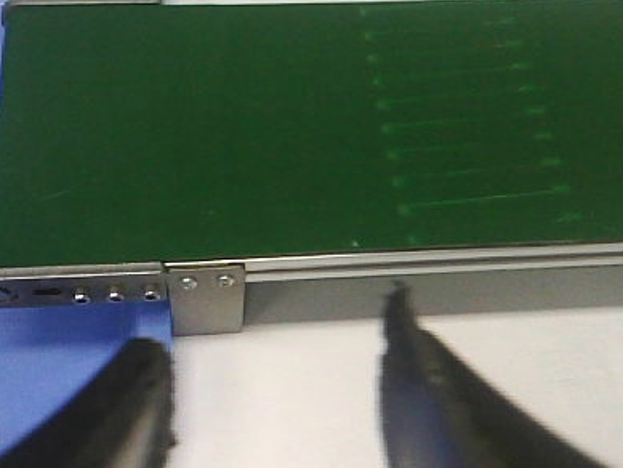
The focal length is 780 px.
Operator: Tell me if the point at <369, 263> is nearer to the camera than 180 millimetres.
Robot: No.
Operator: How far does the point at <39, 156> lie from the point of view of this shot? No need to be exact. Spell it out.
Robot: Three hundred forty-one millimetres.
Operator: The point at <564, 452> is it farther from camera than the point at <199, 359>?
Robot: No.
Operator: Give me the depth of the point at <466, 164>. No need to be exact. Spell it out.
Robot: Three hundred sixty-two millimetres.
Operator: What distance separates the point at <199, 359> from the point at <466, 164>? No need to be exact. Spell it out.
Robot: One hundred fifty-five millimetres.
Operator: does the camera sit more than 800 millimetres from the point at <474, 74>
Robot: No.
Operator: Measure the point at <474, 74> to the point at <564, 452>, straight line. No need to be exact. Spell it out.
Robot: Three hundred twenty-seven millimetres.
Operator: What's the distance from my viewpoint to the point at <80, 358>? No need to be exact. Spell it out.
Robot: Three hundred sixty-five millimetres.
